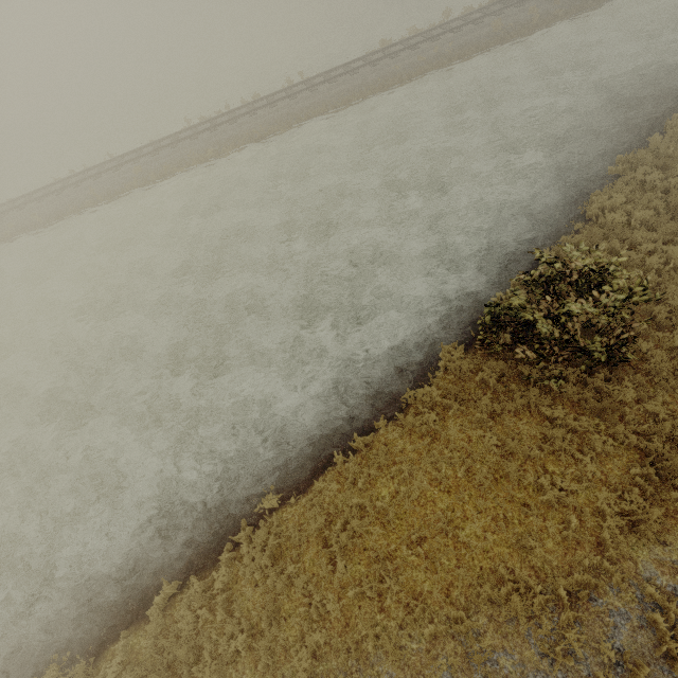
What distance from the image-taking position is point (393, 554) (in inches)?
277

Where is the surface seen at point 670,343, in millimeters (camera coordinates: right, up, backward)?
(7702, -111, -7887)

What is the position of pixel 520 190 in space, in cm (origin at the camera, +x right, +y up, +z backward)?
(686, 562, -1280)

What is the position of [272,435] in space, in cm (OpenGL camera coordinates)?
(-186, -272, -951)

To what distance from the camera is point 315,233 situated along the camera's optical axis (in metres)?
14.7

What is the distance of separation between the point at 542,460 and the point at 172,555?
351 inches

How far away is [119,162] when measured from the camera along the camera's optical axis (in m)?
23.4

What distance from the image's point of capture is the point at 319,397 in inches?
387

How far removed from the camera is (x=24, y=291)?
18.9 meters

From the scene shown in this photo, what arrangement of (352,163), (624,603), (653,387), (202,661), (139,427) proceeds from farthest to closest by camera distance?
(352,163), (139,427), (653,387), (202,661), (624,603)

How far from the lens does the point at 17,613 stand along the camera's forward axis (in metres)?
8.45

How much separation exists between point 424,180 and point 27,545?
1870cm

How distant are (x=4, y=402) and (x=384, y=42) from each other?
31052 millimetres

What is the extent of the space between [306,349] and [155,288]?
8.92m

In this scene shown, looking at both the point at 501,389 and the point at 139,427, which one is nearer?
the point at 501,389

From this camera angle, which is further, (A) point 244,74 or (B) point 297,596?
(A) point 244,74

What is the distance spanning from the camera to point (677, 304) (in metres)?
8.28

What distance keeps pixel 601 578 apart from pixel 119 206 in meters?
28.2

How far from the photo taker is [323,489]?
321 inches

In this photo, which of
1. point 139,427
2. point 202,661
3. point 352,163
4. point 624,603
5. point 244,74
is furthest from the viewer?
point 244,74

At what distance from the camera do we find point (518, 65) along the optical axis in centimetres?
1884
